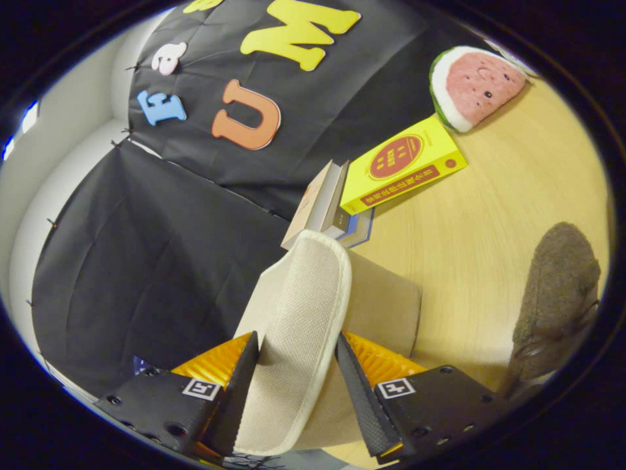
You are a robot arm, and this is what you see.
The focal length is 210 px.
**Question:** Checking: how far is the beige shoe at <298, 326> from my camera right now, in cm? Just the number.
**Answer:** 11.9

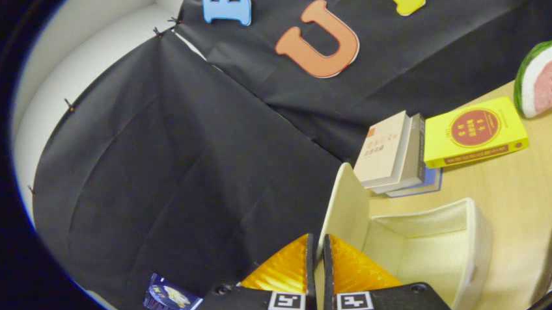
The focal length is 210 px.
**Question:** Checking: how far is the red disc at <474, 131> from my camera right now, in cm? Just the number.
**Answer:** 33.3

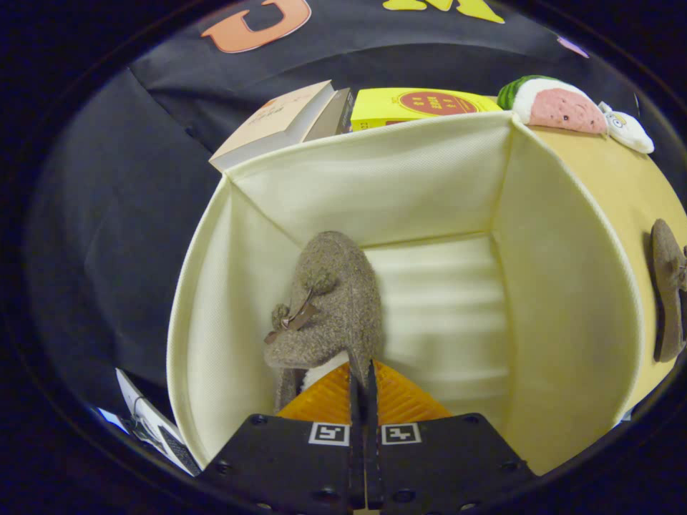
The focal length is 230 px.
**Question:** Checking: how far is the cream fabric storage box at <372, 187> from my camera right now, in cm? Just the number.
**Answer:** 14.5

